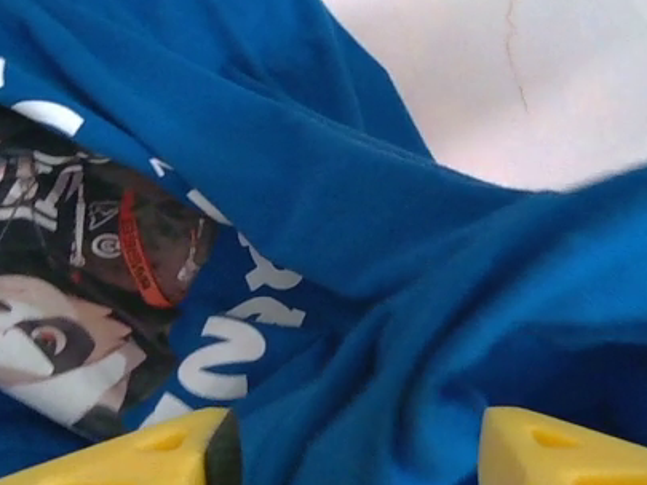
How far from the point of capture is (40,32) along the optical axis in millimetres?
253

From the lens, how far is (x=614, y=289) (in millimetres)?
99

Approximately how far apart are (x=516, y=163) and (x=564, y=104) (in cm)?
7.2

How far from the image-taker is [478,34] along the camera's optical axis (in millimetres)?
419

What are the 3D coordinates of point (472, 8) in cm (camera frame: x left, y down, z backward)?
(-10.4, -16.4, -42.6)

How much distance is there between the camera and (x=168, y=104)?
0.25 m

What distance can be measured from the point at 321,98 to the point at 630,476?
0.906ft

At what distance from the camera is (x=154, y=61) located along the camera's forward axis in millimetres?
256

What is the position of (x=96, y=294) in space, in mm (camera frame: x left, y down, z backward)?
(84, 19, -238)

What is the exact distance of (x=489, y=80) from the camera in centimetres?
40.5

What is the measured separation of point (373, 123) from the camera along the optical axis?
34.8cm

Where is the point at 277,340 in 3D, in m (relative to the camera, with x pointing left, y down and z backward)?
(0.017, 0.036, -0.233)

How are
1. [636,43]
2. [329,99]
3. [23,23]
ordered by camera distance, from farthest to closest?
[636,43] > [329,99] > [23,23]

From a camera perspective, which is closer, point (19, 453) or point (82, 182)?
point (19, 453)

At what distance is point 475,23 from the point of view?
422 millimetres

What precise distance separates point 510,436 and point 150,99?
20.8cm

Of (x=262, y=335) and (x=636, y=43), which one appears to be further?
(x=636, y=43)

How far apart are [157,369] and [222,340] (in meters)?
0.03

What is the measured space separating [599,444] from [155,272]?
20.5cm

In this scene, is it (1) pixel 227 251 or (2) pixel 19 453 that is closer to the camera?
(2) pixel 19 453

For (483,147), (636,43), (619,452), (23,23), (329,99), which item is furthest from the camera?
(636,43)

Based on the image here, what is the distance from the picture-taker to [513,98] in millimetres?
406

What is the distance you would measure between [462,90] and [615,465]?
350mm
